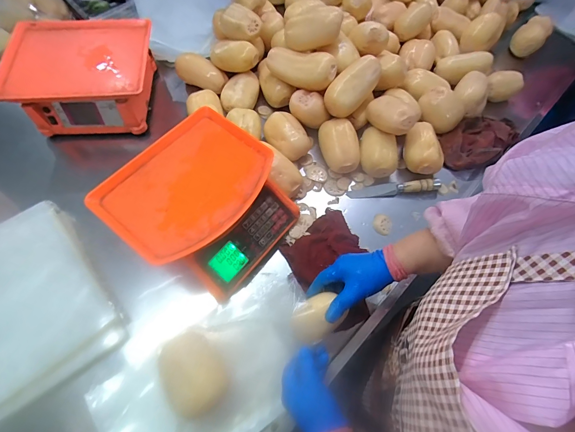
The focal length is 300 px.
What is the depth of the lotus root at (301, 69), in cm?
68.2
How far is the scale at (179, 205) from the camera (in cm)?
58.5
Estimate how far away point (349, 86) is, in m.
0.641
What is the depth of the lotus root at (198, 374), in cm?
46.6
